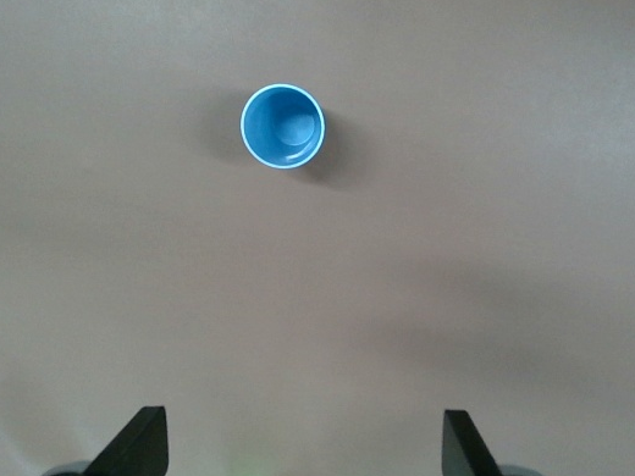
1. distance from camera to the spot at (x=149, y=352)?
Approximately 63.4 cm.
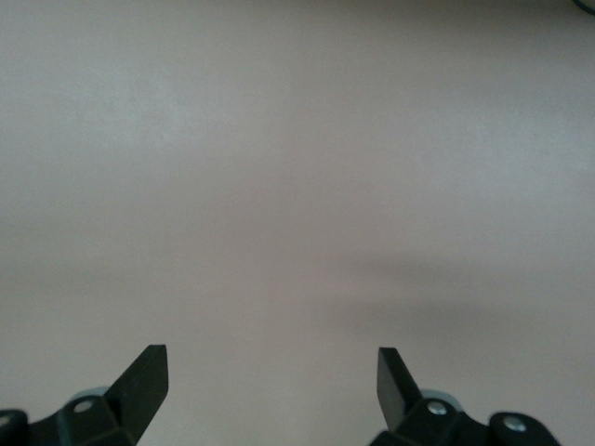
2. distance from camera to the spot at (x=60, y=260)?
Approximately 56.7 cm.
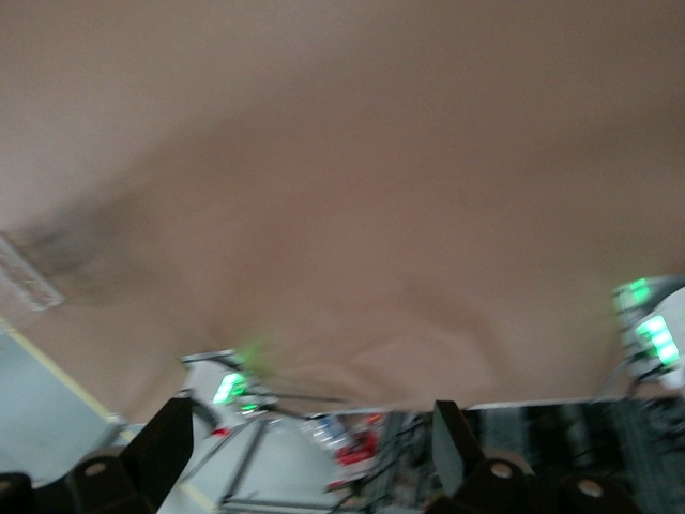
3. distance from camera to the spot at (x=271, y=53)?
Approximately 58.4 cm.
